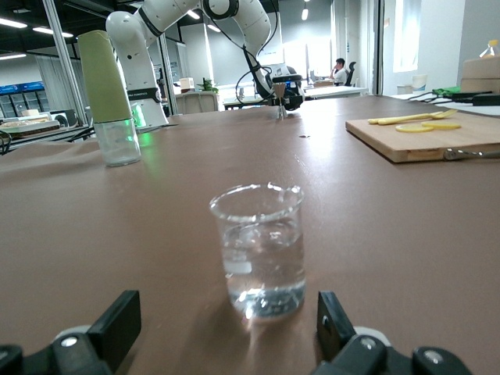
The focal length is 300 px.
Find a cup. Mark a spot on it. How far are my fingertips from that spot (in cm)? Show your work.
Where the fingertips would meet: pixel (232, 299), depth ≈ 16.4 cm
Cup: pixel (117, 137), depth ≈ 56.3 cm
Ahead = object depth - fingertip depth = 56.3 - 16.4 = 39.9 cm
Right of the fingertips ≈ -24.1 cm
Down from the fingertips ≈ -15.7 cm
Total distance = √(ahead² + right² + down²) = √(39.9² + (-24.1)² + (-15.7)²) = 49.2 cm
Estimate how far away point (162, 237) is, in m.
0.260
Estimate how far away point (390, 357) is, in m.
0.101
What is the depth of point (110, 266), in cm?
22.4
